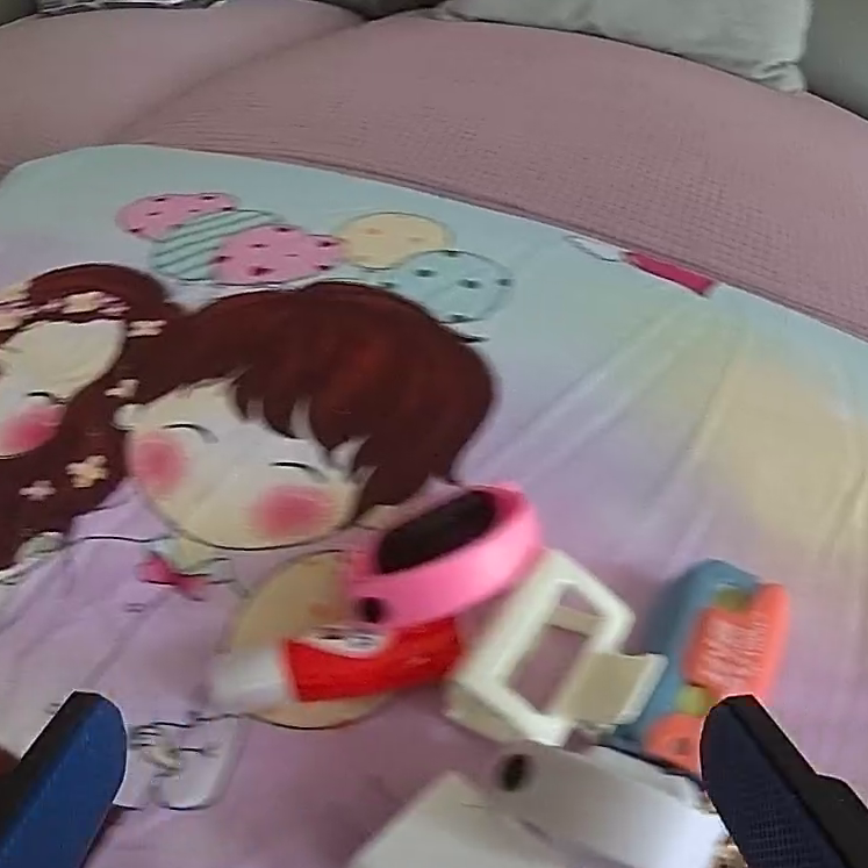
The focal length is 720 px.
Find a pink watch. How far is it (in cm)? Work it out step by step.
Pixel: (466, 549)
Edge pixels: (352, 607), (536, 515)
Apparent size = sqrt((536 - 352)**2 + (607 - 515)**2) = 206 px
Physical size ~ 6.0 cm
Depth = focal length * physical size / apparent size = 720 * 6.0 / 206 = 21.0 cm
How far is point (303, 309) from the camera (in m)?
0.304
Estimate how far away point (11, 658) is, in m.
0.205
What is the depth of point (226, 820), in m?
0.180
